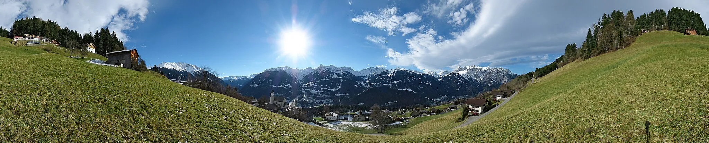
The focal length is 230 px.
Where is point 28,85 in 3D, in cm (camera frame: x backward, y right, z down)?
(-1828, -2635, 111)

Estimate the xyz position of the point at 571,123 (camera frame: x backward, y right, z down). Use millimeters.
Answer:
(-19688, 18915, 4506)

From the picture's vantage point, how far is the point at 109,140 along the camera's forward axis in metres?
13.0

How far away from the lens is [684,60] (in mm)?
30531

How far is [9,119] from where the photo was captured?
12.7m

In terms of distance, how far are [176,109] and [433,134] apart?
2611 centimetres

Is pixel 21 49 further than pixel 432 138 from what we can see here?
Yes

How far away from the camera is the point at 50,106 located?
49.4ft

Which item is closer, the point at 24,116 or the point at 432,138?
the point at 24,116

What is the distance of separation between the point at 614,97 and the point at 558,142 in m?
14.0

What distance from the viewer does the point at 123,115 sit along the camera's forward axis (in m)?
16.3

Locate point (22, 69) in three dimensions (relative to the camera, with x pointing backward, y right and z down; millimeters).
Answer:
(-21953, -32217, -151)

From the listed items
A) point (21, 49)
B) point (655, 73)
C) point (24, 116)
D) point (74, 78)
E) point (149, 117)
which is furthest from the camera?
point (21, 49)

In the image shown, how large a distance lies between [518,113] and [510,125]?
921 centimetres

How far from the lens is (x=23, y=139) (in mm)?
11336

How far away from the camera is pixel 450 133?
2403cm

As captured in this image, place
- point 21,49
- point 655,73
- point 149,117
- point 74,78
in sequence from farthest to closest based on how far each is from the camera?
point 21,49 > point 655,73 > point 74,78 > point 149,117

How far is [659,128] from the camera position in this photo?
570 inches

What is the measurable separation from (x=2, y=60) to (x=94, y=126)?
25.0 metres

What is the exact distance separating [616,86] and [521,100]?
59.3ft

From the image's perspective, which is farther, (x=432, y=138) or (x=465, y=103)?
(x=465, y=103)

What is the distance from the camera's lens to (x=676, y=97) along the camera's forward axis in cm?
1911

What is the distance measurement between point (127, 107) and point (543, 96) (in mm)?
57377
